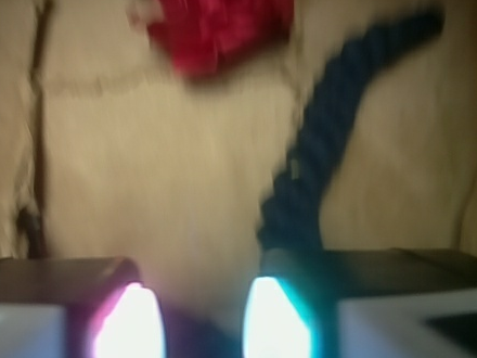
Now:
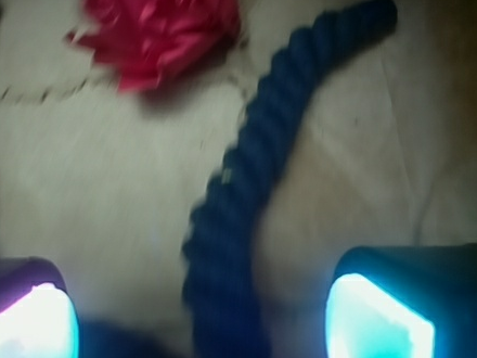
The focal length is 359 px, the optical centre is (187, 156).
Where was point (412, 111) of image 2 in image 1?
[454, 108]
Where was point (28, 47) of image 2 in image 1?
[84, 35]
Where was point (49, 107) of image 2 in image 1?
[102, 94]
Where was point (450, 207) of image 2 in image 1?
out of view
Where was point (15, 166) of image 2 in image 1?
[69, 151]
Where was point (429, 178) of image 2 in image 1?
[470, 172]
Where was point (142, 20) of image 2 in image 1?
[208, 15]
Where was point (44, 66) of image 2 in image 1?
[101, 54]
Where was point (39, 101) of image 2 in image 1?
[92, 87]
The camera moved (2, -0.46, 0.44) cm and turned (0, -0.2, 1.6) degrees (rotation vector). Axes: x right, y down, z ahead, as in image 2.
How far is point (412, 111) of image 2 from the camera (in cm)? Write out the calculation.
In image 1: (454, 108)
Lens distortion: too large to triangulate
Depth by eye ≈ 12.0 cm
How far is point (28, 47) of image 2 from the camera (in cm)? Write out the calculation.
In image 1: (84, 35)
Lens distortion: small
With the camera's turn undone = (84, 35) rotated by (0, 0.2, -1.6) degrees = (82, 38)
Shift in x = 82 - 28 = 54 px
Pixels from centre = 82 - 187 = -105 px
Depth = (focal length × move right - pixels from centre × move ahead) / shift = (359 × 2 - (-105) × 0.44) / 54 = (718 - (-46.2)) / 54 = 764.2 / 54 = 14.2 cm
